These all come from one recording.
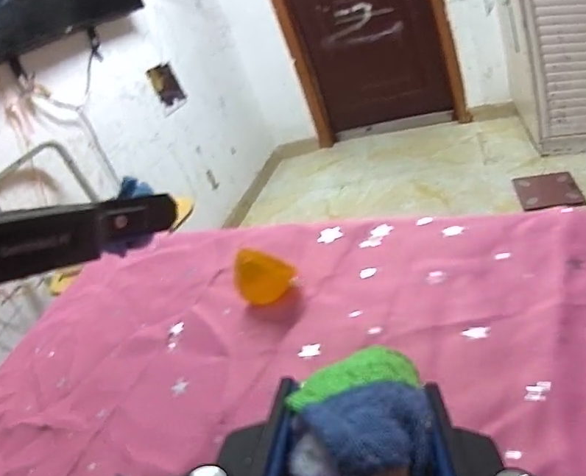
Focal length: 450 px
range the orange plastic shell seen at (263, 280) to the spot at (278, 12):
2.43 m
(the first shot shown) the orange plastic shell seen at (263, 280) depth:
0.29 m
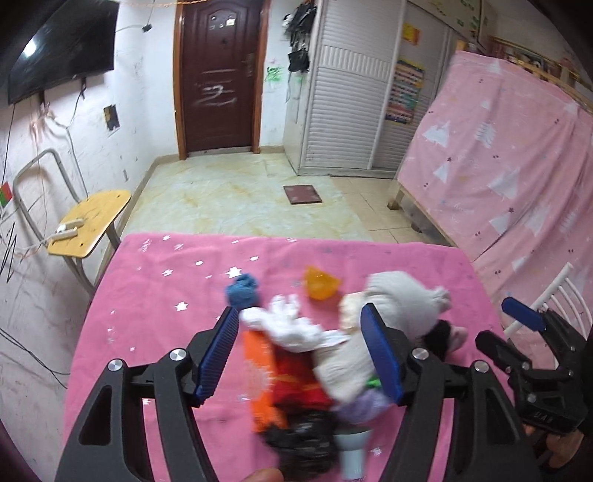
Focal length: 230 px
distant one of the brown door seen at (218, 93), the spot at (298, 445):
the brown door seen at (218, 93)
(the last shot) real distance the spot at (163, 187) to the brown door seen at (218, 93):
1.10 m
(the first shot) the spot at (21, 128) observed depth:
1.15 m
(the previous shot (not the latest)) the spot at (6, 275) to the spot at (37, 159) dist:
1.29 m
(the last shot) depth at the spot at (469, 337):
0.23 m
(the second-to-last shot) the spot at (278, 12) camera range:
2.34 m
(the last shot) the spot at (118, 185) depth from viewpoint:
1.23 m
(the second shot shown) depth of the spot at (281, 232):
1.47 m
